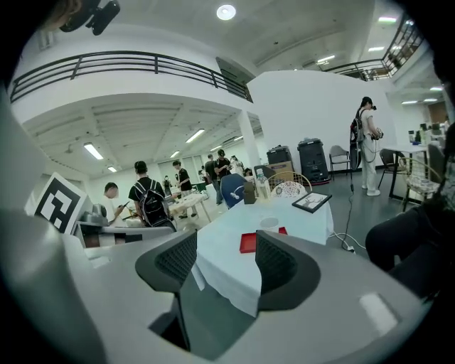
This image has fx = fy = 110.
line length the spot at (162, 172) to the cup at pixel (268, 223) (feet) = 19.9
distance between the spot at (281, 161) and the spot at (226, 217) (feet) = 7.7
the spot at (281, 161)-to-spot at (162, 172) depth gap (feet) = 9.1
